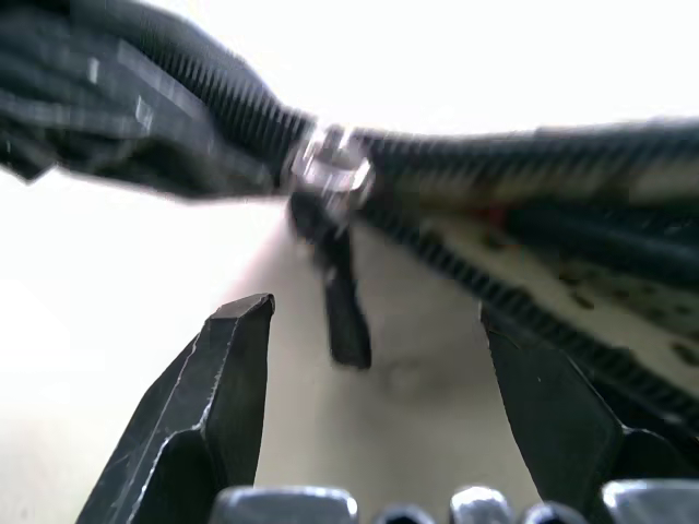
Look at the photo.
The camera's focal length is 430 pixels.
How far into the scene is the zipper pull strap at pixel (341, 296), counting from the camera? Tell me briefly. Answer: 3.4 inches or so.
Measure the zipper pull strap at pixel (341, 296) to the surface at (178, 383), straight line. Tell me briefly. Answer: Around 1.4 inches.
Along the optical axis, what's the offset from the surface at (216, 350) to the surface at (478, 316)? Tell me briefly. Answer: It's 1.3 inches deeper.
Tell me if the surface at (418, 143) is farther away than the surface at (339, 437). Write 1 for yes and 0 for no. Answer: 0
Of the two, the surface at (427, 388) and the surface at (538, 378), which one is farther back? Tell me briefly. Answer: That would be the surface at (427, 388).
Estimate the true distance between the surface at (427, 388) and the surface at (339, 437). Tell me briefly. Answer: Estimated: 0.9 inches.
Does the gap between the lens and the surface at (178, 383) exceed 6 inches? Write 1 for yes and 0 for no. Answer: 0
